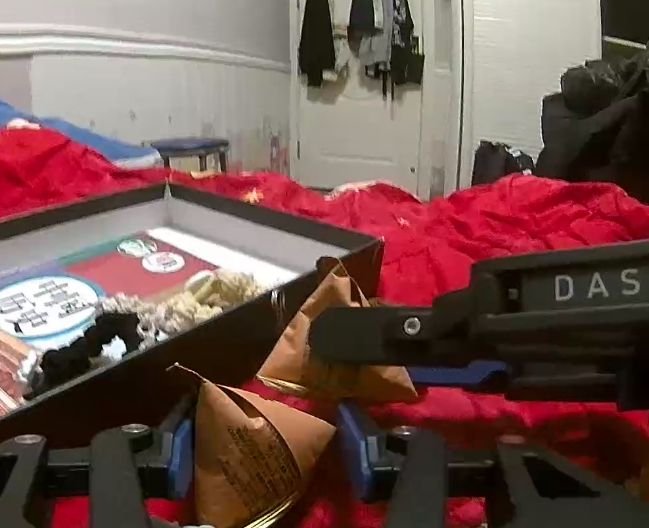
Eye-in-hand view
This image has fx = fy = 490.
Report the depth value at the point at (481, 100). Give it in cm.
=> roughly 218.5 cm
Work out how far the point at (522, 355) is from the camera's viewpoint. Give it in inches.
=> roughly 4.7 in
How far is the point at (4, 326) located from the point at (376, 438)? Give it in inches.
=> roughly 9.2 in
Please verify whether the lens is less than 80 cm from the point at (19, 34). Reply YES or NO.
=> NO
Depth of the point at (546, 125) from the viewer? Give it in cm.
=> roughly 123.1 cm
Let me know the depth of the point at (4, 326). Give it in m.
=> roughly 0.233 m
